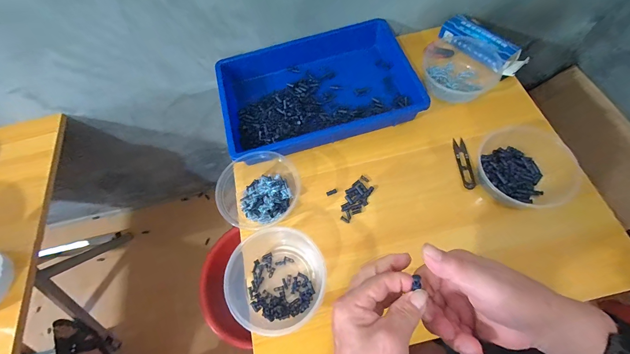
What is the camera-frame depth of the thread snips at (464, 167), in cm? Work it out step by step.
Edges: (454, 138), (469, 190)
Actual span parallel to the image plane ≈ 9.6 cm
Span in pixels = √((469 - 454)² + (190 - 138)²) = 54 px
Focal length ≈ 290 px
Distance = focal length × actual span / span in pixels = 290 × 9.6 / 54 = 51.6 cm
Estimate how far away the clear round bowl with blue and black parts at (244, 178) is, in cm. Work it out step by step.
Edges: (214, 191), (300, 191)
Actual span parallel to the image plane ≈ 14.7 cm
Span in pixels = 300 - 214 = 86 px
Distance = focal length × actual span / span in pixels = 290 × 14.7 / 86 = 49.6 cm
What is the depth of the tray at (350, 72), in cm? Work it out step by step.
Edges: (222, 115), (411, 64)
Actual span parallel to the image plane ≈ 39.2 cm
Span in pixels = √((411 - 222)² + (115 - 64)²) = 196 px
Distance = focal length × actual span / span in pixels = 290 × 39.2 / 196 = 58.0 cm
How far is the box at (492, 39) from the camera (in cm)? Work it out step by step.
Edges: (445, 21), (522, 67)
Actual span parallel to the image plane ≈ 18.6 cm
Span in pixels = √((522 - 445)² + (67 - 21)²) = 90 px
Distance = focal length × actual span / span in pixels = 290 × 18.6 / 90 = 59.9 cm
